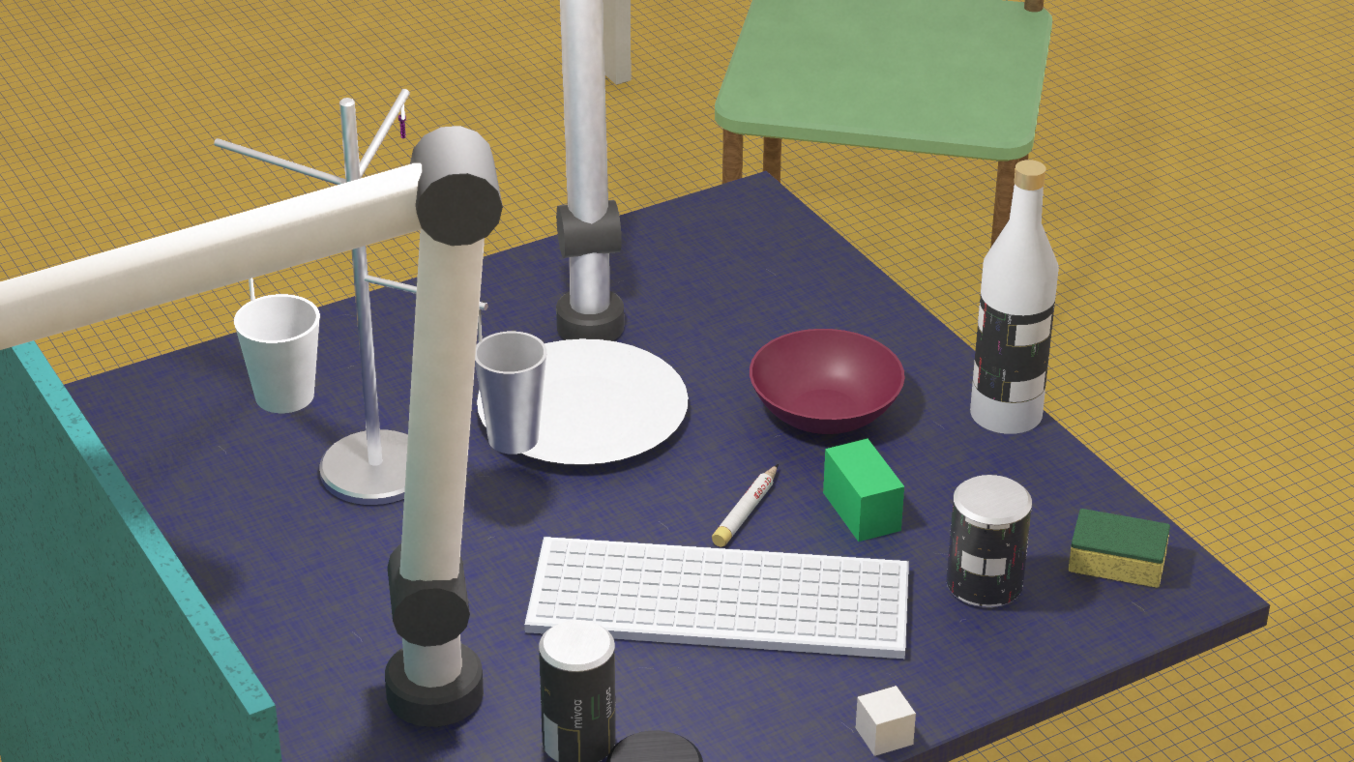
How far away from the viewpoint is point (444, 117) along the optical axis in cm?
445.9

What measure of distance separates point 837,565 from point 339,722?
50.4 centimetres

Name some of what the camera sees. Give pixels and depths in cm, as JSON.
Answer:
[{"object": "marker", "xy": [744, 508], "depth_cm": 259.1}, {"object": "plate", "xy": [604, 402], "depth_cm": 275.1}]

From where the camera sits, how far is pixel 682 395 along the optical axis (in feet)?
8.98

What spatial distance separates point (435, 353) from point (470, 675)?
0.37 meters

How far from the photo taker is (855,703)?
2385 mm

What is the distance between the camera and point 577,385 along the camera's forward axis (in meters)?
2.78

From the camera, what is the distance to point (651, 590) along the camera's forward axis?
8.156 ft

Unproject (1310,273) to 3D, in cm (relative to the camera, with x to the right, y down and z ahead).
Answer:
(99.5, -16.9, 408.4)

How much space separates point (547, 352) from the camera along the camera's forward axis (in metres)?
2.80

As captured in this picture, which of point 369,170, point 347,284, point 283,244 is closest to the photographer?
point 283,244

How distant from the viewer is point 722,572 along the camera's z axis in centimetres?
251.2

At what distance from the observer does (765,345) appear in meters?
2.76

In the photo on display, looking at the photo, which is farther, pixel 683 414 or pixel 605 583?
pixel 683 414

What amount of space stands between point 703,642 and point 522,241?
178.6 cm

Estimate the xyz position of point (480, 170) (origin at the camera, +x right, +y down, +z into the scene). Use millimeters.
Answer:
(-154, -165, 2040)

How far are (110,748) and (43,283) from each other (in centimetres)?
53.5

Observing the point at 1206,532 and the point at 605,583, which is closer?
the point at 605,583
